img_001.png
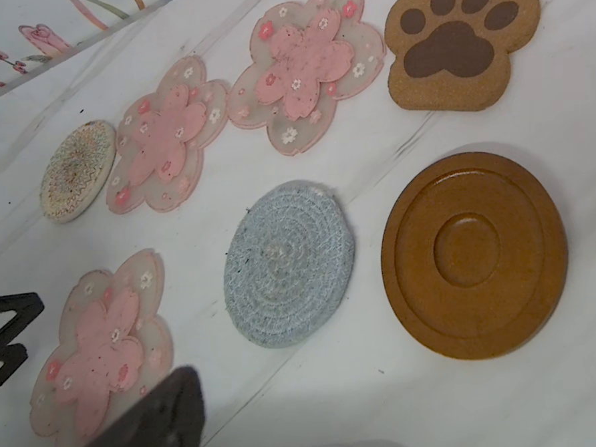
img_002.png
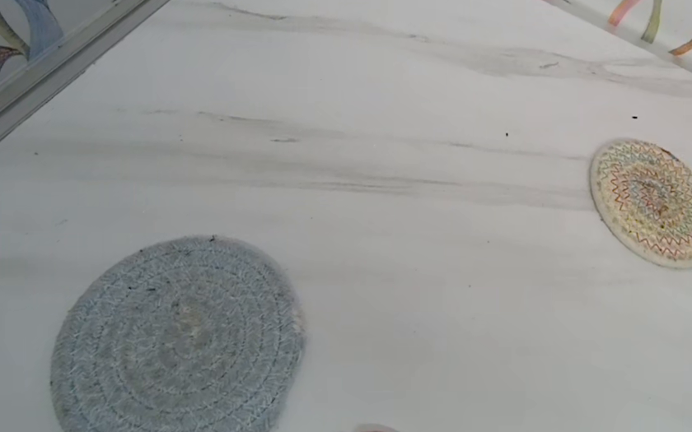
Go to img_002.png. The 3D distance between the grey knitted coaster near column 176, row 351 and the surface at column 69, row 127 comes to 0.144 meters.
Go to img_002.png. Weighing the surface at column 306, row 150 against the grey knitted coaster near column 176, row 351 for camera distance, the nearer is the grey knitted coaster near column 176, row 351.
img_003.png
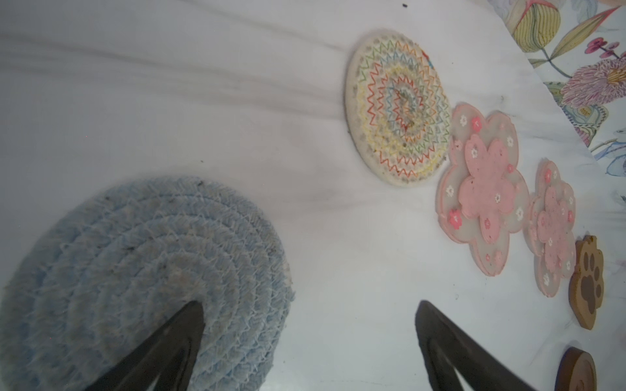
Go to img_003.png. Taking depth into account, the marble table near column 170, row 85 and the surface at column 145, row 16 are 0.029 meters apart.
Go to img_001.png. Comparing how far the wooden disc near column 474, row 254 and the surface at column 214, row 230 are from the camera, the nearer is the wooden disc near column 474, row 254.
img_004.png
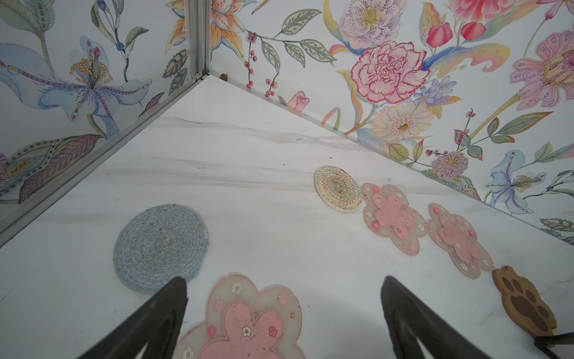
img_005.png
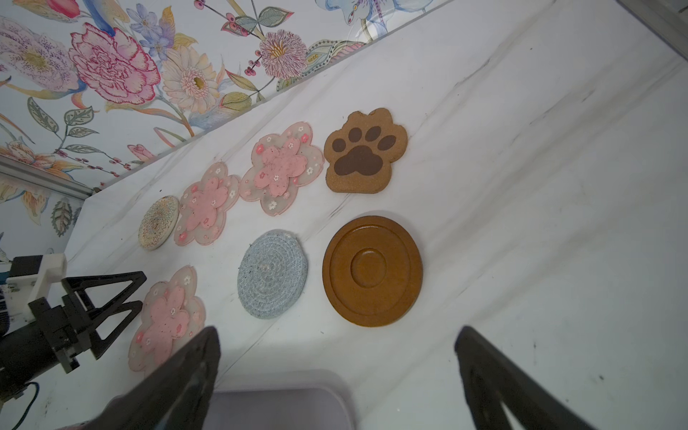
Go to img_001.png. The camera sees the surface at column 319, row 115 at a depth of 0.352 meters.
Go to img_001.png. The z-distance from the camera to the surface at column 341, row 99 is 0.343 meters.
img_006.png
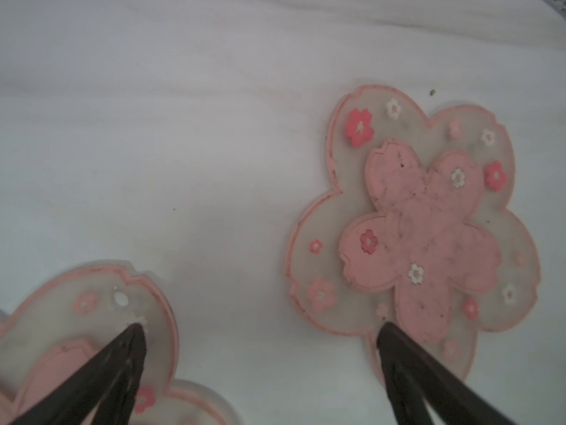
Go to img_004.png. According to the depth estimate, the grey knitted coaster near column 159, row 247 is 0.259 meters from the camera.
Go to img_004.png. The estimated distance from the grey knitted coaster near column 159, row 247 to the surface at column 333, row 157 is 0.371 meters.
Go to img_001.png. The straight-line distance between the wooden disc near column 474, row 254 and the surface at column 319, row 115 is 0.166 meters.
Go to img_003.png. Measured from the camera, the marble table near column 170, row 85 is 0.101 meters away.
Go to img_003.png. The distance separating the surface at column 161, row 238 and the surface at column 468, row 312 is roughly 0.248 meters.
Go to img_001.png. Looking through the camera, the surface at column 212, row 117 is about 0.433 meters away.
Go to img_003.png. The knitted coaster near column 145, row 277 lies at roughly 0.095 meters from the camera.
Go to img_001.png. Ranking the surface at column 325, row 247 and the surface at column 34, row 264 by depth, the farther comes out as the surface at column 34, row 264.
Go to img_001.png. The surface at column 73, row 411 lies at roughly 0.440 meters from the camera.
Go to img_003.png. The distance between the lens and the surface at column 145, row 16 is 0.098 meters.
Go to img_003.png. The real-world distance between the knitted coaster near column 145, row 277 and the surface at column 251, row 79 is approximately 0.102 meters.
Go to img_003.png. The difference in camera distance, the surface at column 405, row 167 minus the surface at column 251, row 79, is 0.044 meters.
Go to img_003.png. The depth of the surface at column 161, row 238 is 0.098 meters.
